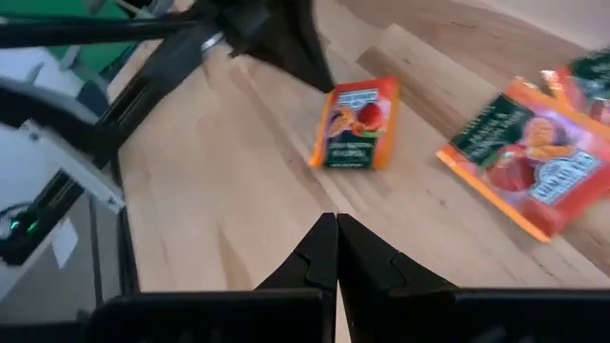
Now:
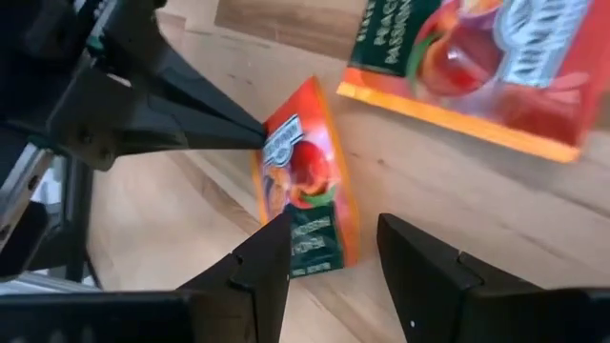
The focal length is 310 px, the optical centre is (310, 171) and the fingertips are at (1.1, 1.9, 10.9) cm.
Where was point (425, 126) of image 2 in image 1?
[479, 196]
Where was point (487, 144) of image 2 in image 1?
[506, 219]
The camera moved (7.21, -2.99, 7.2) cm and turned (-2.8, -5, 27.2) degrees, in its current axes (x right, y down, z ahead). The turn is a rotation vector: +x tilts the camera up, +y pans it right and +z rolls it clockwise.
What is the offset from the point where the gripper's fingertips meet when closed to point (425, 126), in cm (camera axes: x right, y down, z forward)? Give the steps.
Match in image 1: (479, 196)
Lens distortion: small
Corrected for the turn = (479, 196) rotated by (2.8, 5, -27.2) degrees = (504, 91)
Shift in x = 504 - 425 = 79 px
Pixels from centre = 504 - 310 = 194 px
Depth = (focal length * move right - pixels from centre * move ahead) / shift = (310 * 7.21 - 194 * 7.2) / 79 = (2235.1 - 1396.8) / 79 = 838.3 / 79 = 10.6 cm
Right of the camera = (x - centre x) * depth / focal length = (425 - 310) * 10.6 / 310 = 3.9 cm
Down from the camera = (y - centre y) * depth / focal length = (126 - 171) * 10.6 / 310 = -1.5 cm
Offset = (right, down, depth) - fingertips = (3.9, -1.5, 10.6) - (1.1, 1.9, 10.9) = (2.8, -3.4, -0.3) cm
Between the fingers? no
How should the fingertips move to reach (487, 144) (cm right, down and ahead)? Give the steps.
Match in image 1: (506, 219)
Lens distortion: too large to triangulate
Estimated depth: about 9.2 cm
Right of the camera = (x - centre x) * depth / focal length = (487 - 310) * 9.2 / 310 = 5.3 cm
Down from the camera = (y - centre y) * depth / focal length = (144 - 171) * 9.2 / 310 = -0.8 cm
Offset = (right, down, depth) - fingertips = (5.3, -0.8, 9.2) - (1.1, 1.9, 10.9) = (4.2, -2.7, -1.7) cm
Between the fingers? no
